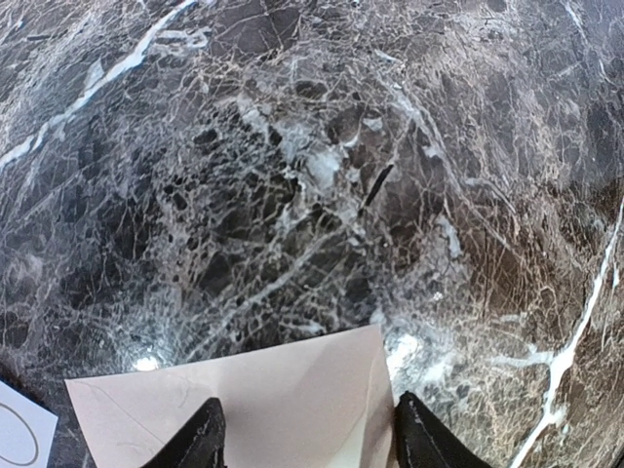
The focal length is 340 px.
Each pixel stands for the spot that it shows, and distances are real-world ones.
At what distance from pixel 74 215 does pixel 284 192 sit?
73mm

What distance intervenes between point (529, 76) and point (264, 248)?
14.2 cm

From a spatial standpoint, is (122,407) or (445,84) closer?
(122,407)

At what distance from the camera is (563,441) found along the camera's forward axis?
10.6 cm

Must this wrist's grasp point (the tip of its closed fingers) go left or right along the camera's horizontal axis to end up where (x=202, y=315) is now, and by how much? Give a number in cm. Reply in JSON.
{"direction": "left", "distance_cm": 3.4}

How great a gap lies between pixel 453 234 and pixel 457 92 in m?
0.057

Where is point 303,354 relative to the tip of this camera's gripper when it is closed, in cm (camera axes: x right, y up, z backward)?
(-0.2, 1.7, -0.7)

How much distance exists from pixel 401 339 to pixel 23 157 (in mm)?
155

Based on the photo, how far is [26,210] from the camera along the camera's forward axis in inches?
3.73

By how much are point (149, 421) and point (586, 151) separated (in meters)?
0.218

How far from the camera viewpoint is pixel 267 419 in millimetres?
96

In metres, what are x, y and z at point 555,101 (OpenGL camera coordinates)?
(0.121, 0.064, -0.120)

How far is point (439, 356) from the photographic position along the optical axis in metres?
0.104

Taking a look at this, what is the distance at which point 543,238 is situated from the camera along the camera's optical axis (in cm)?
11.2

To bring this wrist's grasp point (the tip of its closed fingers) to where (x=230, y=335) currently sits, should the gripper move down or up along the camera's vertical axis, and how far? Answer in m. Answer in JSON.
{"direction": "up", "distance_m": 0.023}

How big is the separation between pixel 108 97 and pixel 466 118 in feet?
0.442

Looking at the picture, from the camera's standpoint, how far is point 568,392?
0.108 meters

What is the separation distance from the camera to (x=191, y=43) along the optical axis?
106 millimetres

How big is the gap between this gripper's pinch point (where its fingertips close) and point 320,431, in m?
0.011

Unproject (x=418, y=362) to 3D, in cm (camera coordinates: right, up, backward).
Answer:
(3.9, -4.3, -10.3)

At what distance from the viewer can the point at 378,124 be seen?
4.29 inches

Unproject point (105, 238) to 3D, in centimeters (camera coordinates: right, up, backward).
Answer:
(-6.5, -0.1, -9.7)

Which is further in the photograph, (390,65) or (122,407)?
(390,65)

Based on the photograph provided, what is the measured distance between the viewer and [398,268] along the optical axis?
0.105 metres
